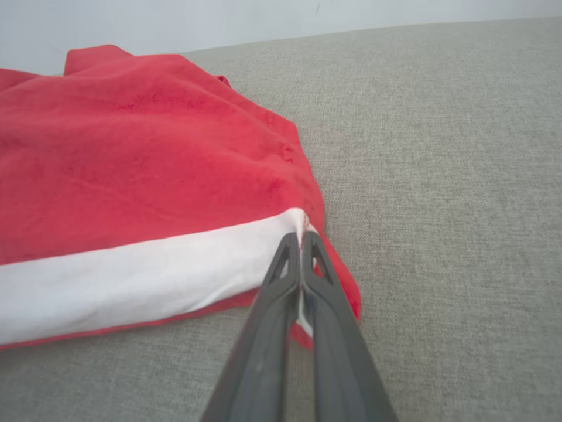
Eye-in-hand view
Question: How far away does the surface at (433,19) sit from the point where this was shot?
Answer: Roughly 0.451 metres.

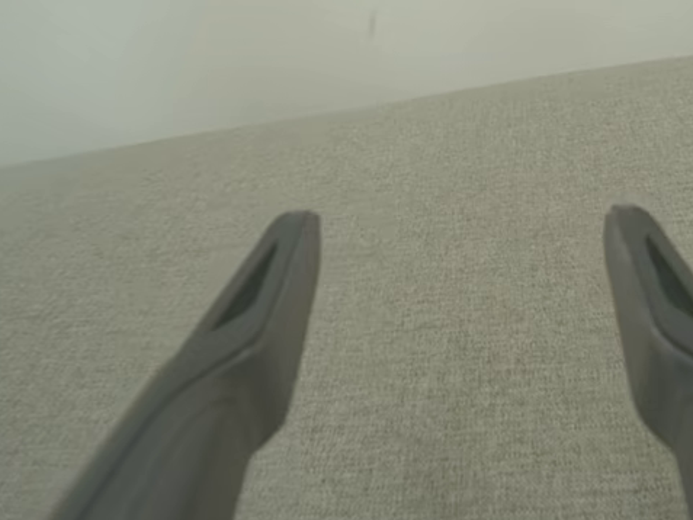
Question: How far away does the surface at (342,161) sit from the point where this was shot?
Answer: Roughly 0.327 metres.

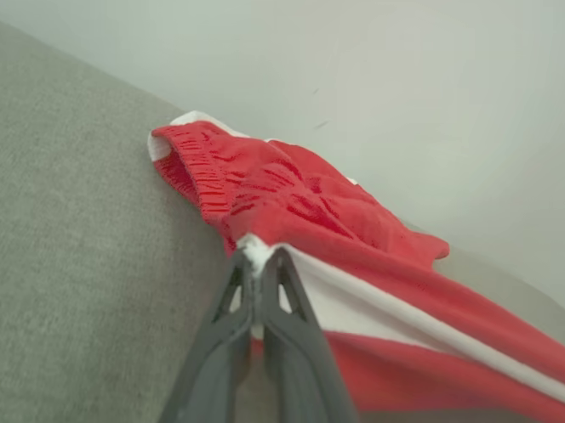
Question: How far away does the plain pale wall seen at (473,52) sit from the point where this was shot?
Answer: Roughly 0.523 metres.

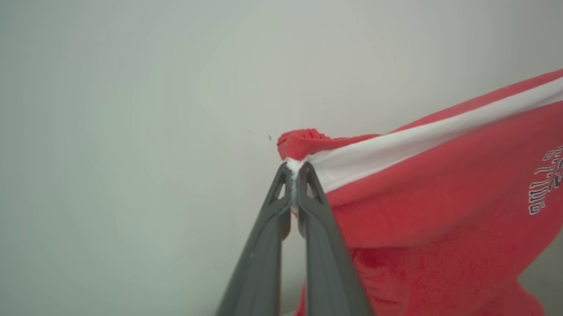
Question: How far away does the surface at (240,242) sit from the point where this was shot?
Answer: Roughly 0.406 metres.

